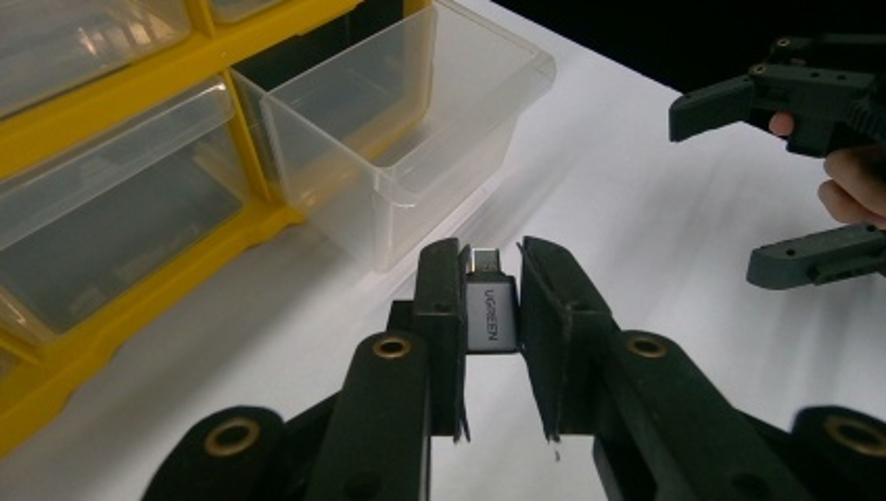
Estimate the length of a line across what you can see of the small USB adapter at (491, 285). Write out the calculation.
Actual size ≈ 2.2 cm
Edge pixels: (490, 248), (493, 350)
Size in the image = √((493 - 490)² + (350 - 248)²) = 102 px
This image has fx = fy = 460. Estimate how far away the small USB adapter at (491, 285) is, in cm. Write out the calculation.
Distance = focal length × actual size / size in the image = 460 × 2.2 / 102 = 9.9 cm
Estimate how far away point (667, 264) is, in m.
0.28
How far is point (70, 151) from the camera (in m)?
0.15
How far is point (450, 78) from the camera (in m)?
0.27
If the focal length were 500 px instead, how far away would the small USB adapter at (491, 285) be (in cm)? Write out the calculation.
Distance = focal length × actual size / size in the image = 500 × 2.2 / 102 = 10.8 cm
